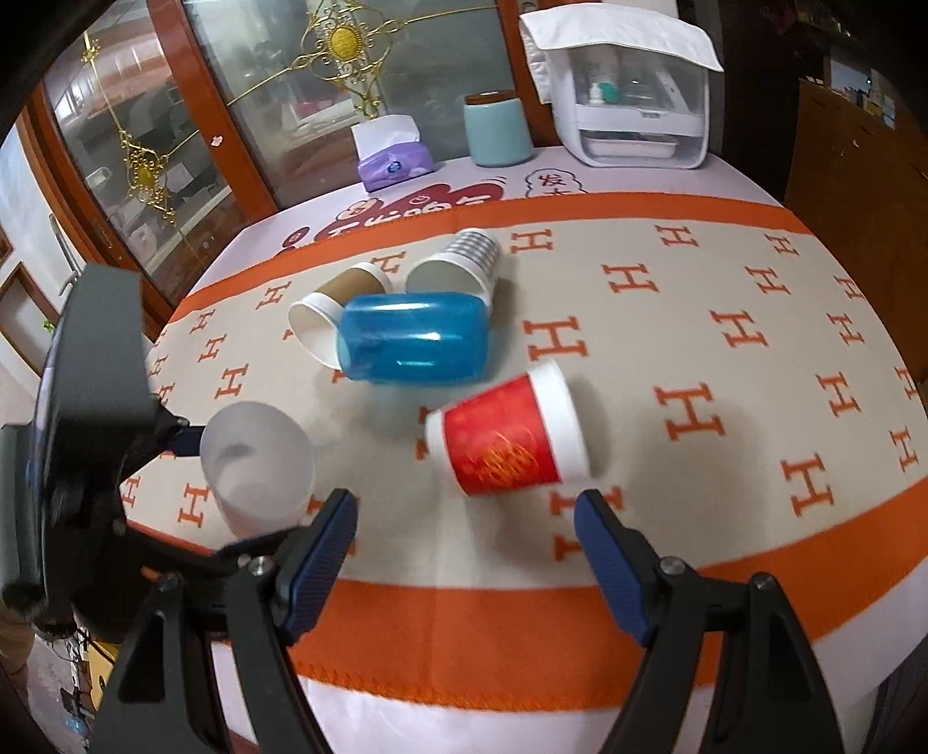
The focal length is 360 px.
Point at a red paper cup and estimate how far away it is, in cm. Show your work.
Position in the image: (517, 435)
Endpoints: (434, 461), (576, 416)
Apparent size = √((576 - 434)² + (461 - 416)²) = 149 px
Real size ≈ 7.5 cm
Distance from the camera = focal length · real size / apparent size = 360 · 7.5 / 149 = 18.1 cm
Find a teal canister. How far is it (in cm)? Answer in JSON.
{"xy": [494, 116], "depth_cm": 43.2}
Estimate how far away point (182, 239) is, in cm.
107.8
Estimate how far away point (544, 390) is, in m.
0.17
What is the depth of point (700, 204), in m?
0.35
